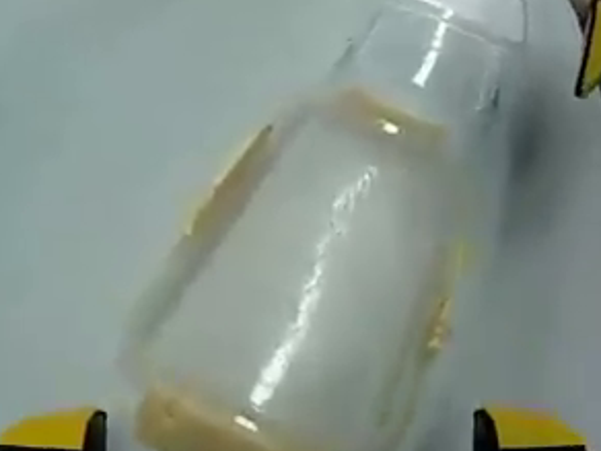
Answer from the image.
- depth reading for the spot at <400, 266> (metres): 0.187
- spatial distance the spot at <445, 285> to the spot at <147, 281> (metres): 0.127
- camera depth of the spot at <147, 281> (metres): 0.169
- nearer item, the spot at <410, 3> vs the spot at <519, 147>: spot at <519, 147>
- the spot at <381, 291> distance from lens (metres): 0.179
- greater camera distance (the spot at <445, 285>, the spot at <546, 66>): spot at <546, 66>
